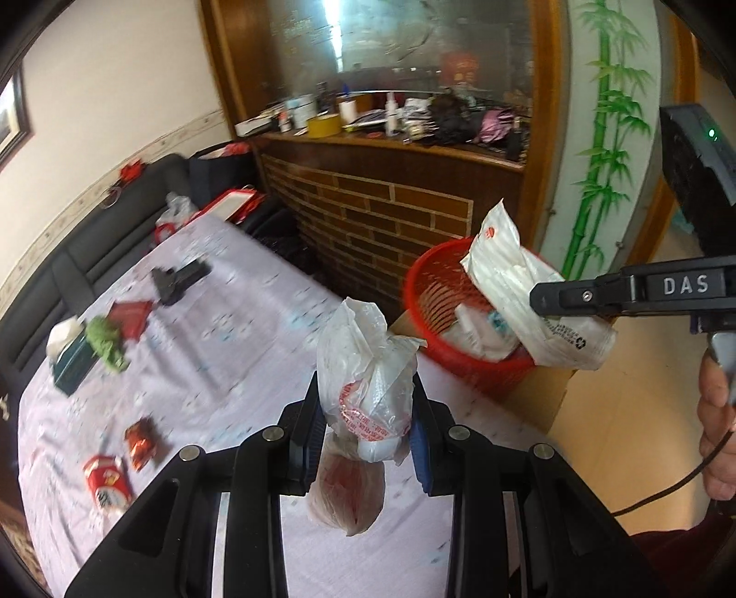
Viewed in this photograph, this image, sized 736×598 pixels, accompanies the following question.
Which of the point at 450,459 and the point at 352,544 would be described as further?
the point at 352,544

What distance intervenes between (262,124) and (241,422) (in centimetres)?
105.8

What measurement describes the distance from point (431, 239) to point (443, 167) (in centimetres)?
21.1

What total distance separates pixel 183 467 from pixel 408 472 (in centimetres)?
21.3

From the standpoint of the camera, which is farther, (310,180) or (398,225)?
(310,180)

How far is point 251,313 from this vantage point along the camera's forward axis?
37.9cm

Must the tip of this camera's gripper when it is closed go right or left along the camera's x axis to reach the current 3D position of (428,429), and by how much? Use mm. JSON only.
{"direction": "right", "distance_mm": 19}

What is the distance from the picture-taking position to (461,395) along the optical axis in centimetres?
26.5

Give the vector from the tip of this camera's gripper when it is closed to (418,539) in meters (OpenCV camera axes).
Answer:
(0.045, 0.165, 0.046)

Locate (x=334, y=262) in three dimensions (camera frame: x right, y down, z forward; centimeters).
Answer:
(-12.6, -16.9, 110.5)

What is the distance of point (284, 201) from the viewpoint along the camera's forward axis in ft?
3.76

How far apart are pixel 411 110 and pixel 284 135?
452mm

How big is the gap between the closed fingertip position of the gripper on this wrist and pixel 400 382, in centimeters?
4.5

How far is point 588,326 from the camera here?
0.415 ft

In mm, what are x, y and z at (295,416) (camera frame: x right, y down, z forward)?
(-23, 36, 84)

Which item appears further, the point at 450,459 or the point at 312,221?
the point at 312,221

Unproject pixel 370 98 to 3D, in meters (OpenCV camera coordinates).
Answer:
(0.013, -0.733, 0.803)

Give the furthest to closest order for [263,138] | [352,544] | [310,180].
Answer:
[263,138]
[310,180]
[352,544]

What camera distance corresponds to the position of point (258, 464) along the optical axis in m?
0.06

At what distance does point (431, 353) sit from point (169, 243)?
66.0 cm

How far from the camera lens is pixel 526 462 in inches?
2.45

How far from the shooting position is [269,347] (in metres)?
0.33

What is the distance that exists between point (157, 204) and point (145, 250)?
24.6cm

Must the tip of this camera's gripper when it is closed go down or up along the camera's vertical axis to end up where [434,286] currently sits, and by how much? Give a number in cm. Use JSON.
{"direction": "up", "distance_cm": 6.1}

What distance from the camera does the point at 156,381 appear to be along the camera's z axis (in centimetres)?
31.3

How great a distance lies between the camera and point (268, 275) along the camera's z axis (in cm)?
42.2

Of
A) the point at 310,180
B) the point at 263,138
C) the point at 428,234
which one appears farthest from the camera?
the point at 263,138
